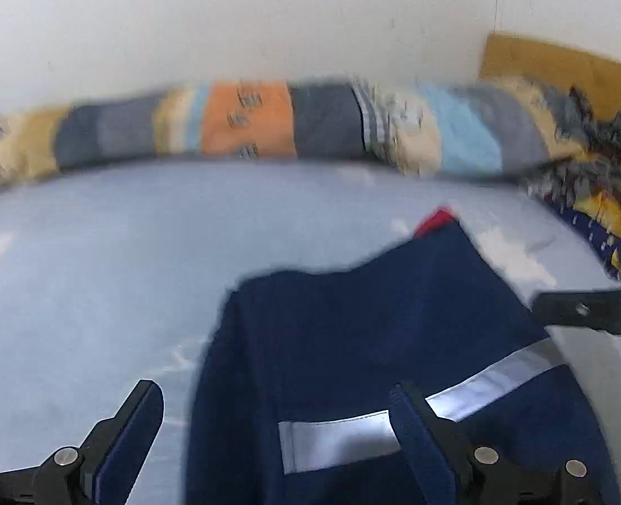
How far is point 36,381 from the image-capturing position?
204 mm

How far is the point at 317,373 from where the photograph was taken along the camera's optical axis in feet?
0.631

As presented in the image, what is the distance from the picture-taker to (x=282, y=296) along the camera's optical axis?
0.231 meters

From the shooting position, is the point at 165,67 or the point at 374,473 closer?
the point at 374,473

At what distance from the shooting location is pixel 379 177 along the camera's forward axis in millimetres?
614

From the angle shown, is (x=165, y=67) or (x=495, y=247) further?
(x=165, y=67)

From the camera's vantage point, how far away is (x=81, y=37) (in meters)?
0.812

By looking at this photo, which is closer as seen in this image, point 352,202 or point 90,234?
point 90,234

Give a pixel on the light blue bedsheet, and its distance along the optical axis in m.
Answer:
[17,320], 0.255 m

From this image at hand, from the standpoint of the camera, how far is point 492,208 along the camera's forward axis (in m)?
0.543

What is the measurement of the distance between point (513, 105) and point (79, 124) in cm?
91.3

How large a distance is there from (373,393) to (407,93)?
0.701 meters

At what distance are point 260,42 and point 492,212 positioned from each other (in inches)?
35.56

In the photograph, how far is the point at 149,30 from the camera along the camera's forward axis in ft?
2.871

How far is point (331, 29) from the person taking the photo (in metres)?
1.000

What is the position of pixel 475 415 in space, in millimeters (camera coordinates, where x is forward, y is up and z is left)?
(173, -93, -102)

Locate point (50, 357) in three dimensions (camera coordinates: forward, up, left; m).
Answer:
(0.227, -0.086, 0.227)

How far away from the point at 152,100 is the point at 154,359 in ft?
1.878
